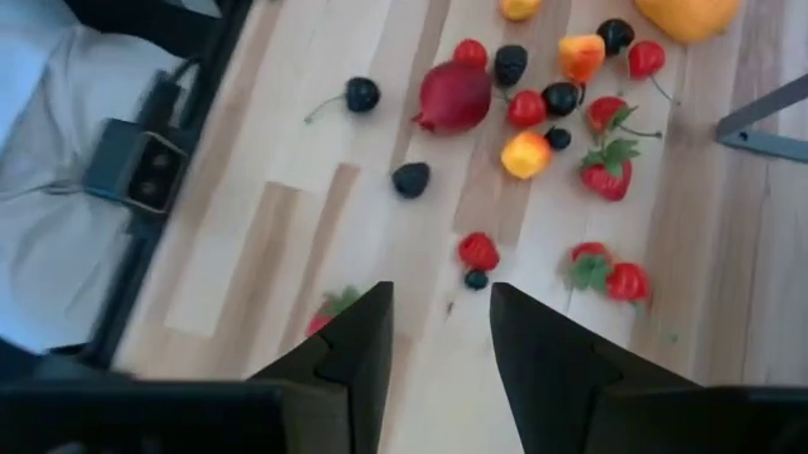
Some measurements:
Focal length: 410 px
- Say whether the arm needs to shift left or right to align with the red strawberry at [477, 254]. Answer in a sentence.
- Horizontally, the red strawberry at [477, 254] is offset from the gripper to the right.
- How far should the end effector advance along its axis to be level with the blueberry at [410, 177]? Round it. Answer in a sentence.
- Measured along the approach axis, the fingertips are short of the blueberry at [410, 177] by 6 in.
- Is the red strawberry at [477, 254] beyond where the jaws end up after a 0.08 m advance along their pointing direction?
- yes
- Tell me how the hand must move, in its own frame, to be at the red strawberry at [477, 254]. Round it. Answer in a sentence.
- Measured from the fingertips in the end effector's frame, the red strawberry at [477, 254] lies 1 in right, 2 in down and 6 in forward.
